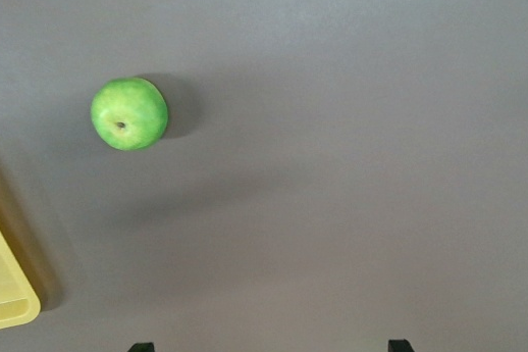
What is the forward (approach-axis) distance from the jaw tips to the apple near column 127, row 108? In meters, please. 0.263 meters
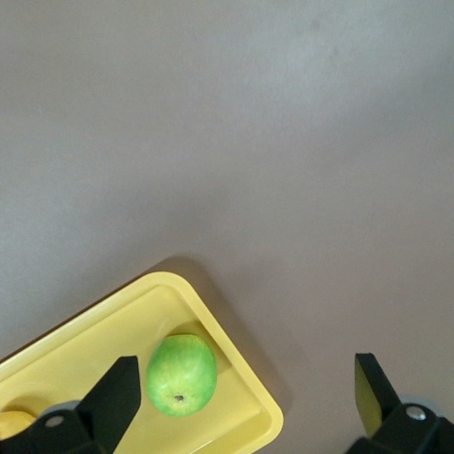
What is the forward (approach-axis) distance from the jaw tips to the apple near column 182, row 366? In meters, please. 0.198 meters
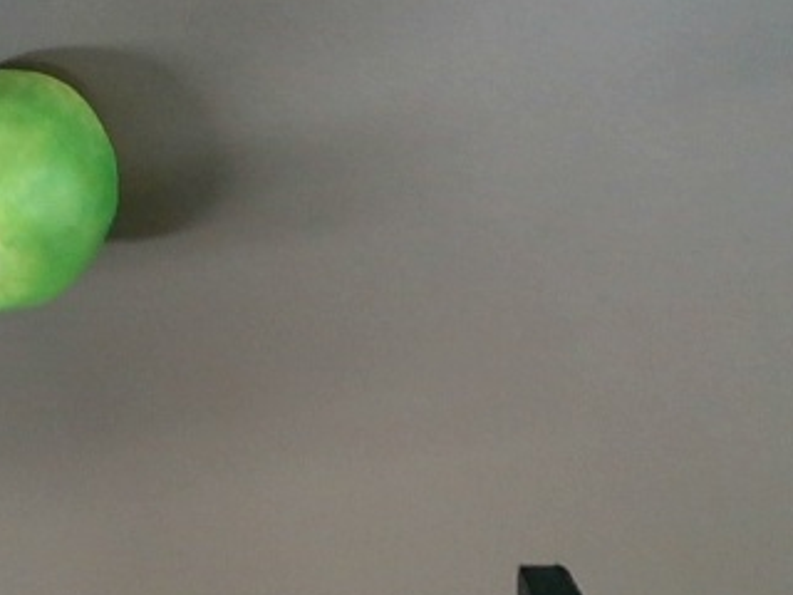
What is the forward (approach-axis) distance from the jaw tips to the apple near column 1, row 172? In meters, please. 0.145 meters
